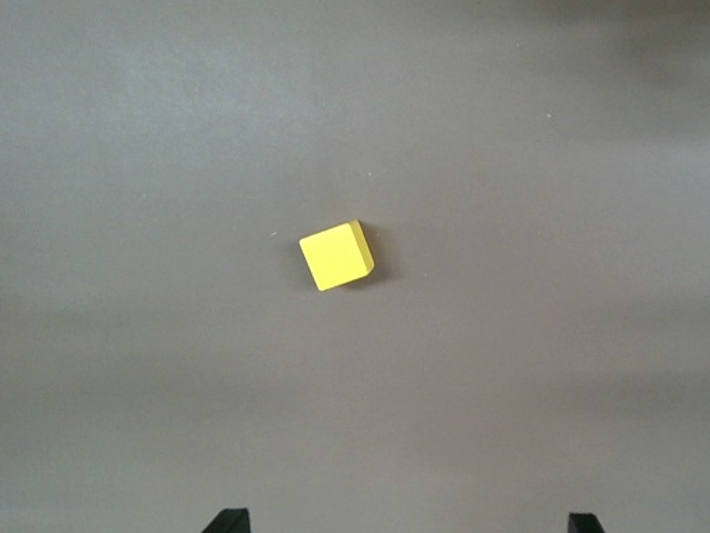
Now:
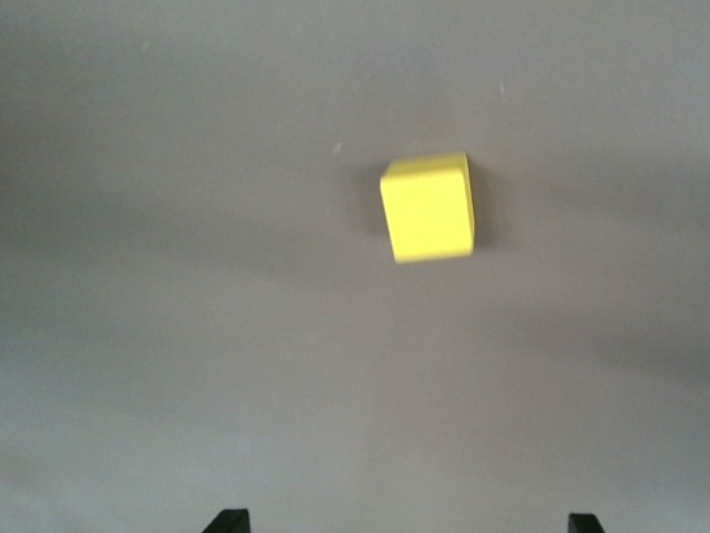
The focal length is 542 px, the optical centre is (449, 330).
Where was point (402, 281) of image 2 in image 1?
[337, 317]
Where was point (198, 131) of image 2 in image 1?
[183, 243]
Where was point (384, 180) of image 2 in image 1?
[302, 239]
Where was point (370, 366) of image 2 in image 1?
[328, 391]
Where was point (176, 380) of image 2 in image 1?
[185, 439]
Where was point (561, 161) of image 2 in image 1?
[420, 209]
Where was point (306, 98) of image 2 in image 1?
[250, 206]
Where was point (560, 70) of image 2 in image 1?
[402, 155]
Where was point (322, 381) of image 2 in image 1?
[295, 413]
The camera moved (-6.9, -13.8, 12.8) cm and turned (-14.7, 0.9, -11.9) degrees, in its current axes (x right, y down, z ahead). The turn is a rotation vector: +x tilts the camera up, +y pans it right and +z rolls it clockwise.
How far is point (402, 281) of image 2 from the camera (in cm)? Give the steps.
Same point in image 1: (337, 317)
Lens distortion: small
Without the rotation = (337, 317) rotated by (14.7, -0.9, 11.9) degrees = (343, 149)
Disparity in y = 149 − 281 = -132 px
Pixels from centre = 149 − 330 = -181 px
Depth = (focal length × move down − pixels from centre × move ahead) ÷ disparity = (542 × (-13.8) − (-181) × 12.8) ÷ (-132) = (-7479.6 − (-2316.8)) ÷ (-132) = -5162.8 ÷ (-132) = 39.1 cm
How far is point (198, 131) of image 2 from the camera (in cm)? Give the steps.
Same point in image 1: (183, 243)
Lens distortion: small
Without the rotation = (183, 243) rotated by (14.7, -0.9, 11.9) degrees = (188, 28)
Disparity in y = 28 − 131 = -103 px
Pixels from centre = 28 − 330 = -302 px
Depth = (focal length × move down − pixels from centre × move ahead) ÷ disparity = (542 × (-13.8) − (-302) × 12.8) ÷ (-103) = (-7479.6 − (-3865.6)) ÷ (-103) = -3614 ÷ (-103) = 35.1 cm
